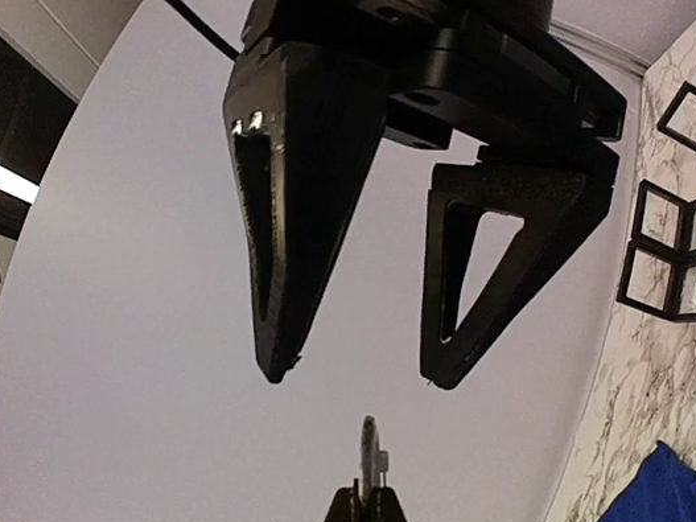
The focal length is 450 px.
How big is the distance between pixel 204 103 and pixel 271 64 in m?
0.67

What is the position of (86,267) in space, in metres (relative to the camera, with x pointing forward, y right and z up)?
(0.634, -0.421, -0.008)

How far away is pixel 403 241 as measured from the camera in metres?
0.62

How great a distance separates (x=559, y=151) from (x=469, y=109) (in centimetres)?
2.9

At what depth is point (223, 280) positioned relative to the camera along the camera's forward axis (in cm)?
62.1

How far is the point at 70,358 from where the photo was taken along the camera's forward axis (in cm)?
61.1

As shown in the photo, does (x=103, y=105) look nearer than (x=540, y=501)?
No

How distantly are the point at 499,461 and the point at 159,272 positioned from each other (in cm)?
56.3

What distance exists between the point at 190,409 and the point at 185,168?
0.36 m

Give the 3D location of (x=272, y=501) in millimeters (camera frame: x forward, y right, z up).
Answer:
(562, -109, -338)

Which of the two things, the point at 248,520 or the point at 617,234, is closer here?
the point at 248,520

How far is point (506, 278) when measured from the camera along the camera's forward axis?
0.398ft

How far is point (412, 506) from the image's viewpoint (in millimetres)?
549

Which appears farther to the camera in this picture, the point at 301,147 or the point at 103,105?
the point at 103,105

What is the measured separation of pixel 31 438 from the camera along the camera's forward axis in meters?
0.59

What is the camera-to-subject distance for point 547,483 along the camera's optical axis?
53.9cm

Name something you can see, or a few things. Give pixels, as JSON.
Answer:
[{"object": "brooch", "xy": [369, 456]}]

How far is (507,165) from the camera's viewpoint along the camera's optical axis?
0.426 ft
